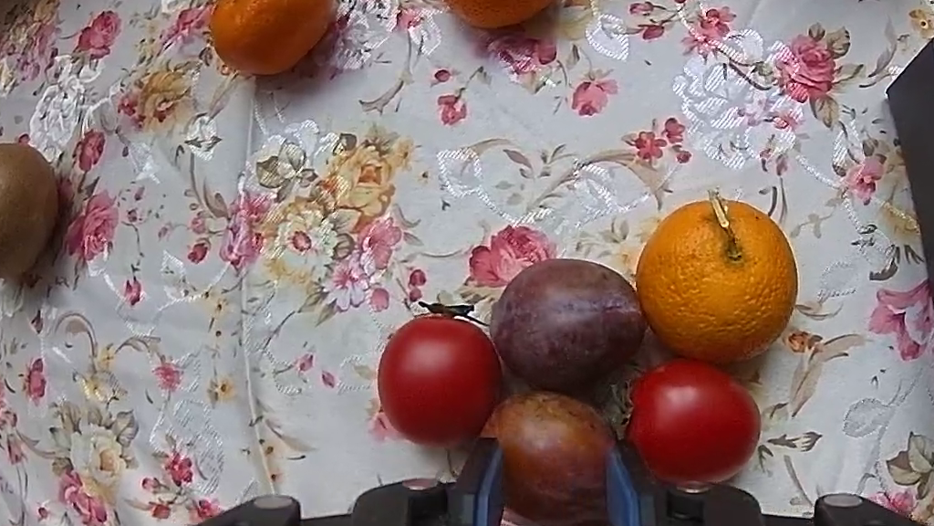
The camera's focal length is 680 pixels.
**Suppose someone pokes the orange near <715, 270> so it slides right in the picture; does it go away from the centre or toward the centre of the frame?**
away from the centre

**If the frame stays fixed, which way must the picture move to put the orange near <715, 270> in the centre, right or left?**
left

